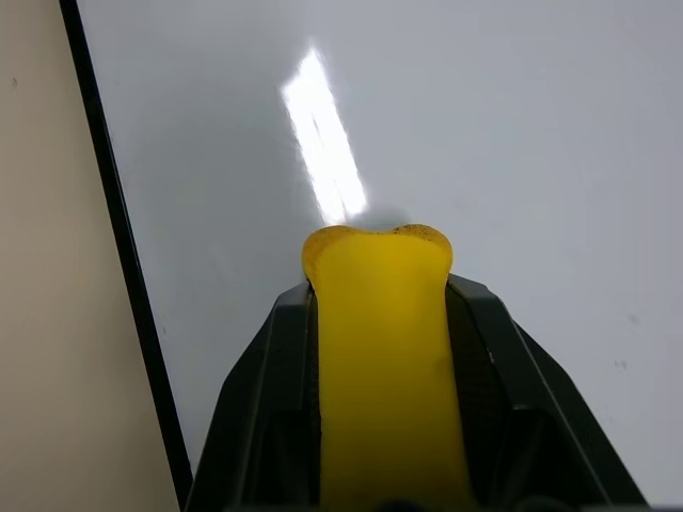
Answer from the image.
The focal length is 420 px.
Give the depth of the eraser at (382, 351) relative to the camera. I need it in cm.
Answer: 7.9 centimetres
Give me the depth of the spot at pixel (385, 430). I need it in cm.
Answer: 7.3 centimetres
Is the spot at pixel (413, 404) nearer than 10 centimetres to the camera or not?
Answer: Yes
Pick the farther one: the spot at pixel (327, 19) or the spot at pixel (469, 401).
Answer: The spot at pixel (327, 19)
